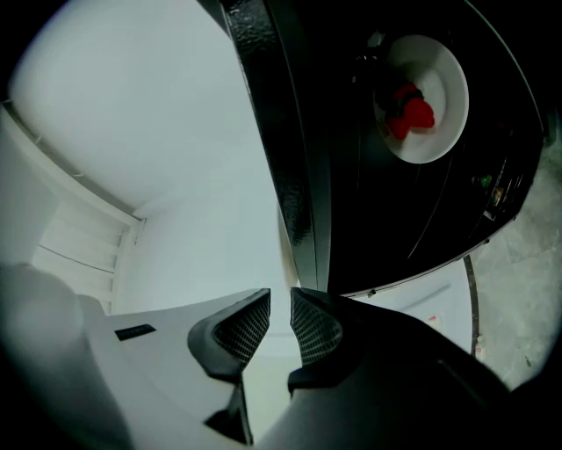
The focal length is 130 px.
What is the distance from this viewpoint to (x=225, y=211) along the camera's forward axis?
807 mm

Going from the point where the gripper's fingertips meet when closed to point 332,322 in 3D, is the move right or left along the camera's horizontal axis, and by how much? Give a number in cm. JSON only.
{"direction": "right", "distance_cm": 3.2}

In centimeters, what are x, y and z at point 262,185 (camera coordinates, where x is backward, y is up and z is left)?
(-80.2, 23.8, 11.5)

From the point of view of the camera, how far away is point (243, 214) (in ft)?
2.487

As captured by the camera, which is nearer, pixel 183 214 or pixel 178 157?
pixel 178 157

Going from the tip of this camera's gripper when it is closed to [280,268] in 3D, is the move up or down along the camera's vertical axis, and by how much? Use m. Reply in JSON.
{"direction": "down", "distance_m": 0.159}

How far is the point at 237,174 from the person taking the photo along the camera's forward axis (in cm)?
85.2

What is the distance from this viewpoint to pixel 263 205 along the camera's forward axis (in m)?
0.744

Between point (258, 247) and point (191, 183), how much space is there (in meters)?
0.716

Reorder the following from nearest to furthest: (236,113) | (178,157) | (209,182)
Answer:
(236,113), (178,157), (209,182)

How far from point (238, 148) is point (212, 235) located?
1.790 ft

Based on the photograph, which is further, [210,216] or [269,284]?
[210,216]

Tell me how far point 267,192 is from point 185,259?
2.289 ft

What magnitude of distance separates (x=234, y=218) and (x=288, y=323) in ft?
2.047

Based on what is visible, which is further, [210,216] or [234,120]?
[210,216]

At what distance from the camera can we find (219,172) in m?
0.820

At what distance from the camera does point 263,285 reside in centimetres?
59.1

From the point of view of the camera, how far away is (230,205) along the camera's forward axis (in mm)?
813

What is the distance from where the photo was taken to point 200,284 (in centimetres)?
66.6

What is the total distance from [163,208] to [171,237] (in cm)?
42.1

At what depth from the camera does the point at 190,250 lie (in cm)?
77.2

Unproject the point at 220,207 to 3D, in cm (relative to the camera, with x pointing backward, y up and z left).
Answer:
(-82.7, 10.2, 39.4)

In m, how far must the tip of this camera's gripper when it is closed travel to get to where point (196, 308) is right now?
0.756

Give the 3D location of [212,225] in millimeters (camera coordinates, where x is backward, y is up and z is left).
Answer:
(-795, -14, 439)

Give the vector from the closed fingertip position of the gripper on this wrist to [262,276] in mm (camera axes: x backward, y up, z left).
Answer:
(-501, -201, 78)

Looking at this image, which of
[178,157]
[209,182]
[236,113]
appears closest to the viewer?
[236,113]

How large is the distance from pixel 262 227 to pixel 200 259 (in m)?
0.441
